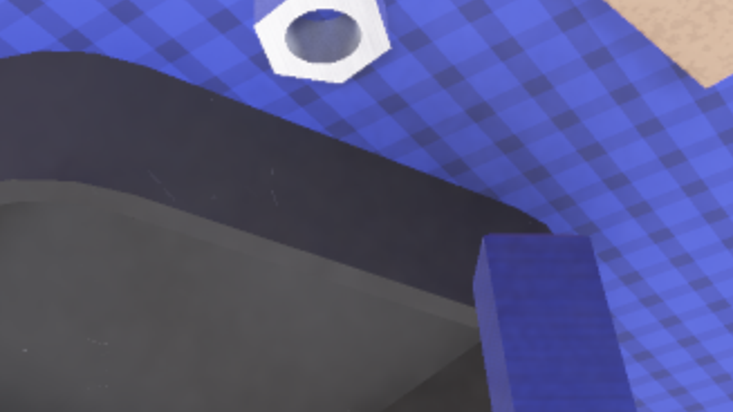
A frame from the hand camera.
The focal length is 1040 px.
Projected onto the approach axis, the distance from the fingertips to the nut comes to nine centimetres.
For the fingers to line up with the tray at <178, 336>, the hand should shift two centimetres to the left.
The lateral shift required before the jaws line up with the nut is two centimetres to the right.
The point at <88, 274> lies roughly eighteen centimetres from the fingertips.
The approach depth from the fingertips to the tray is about ten centimetres.
